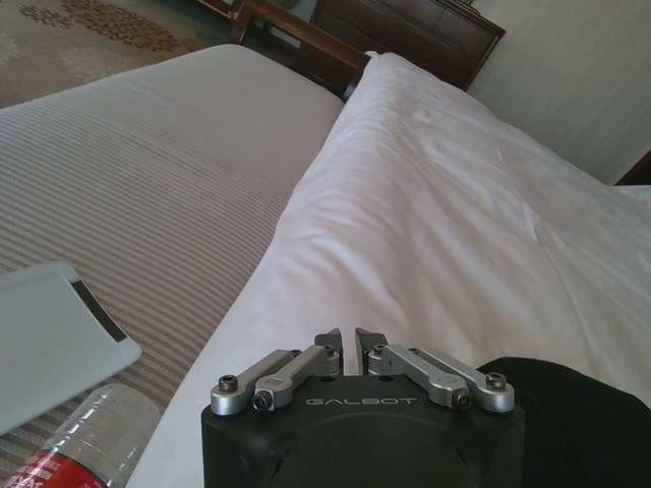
Q1. How far does the camera sit from the point at (x=304, y=234)? (in cm) Leave out the unit.
A1. 41.3

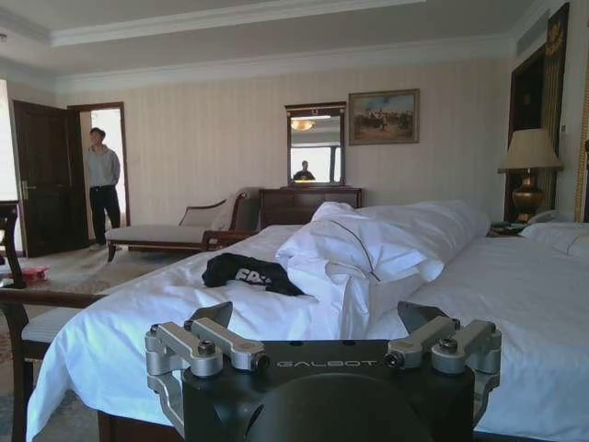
Q2. How far does the camera sit from the point at (x=116, y=94)? (in cm) Leave out the unit.
A2. 500.1

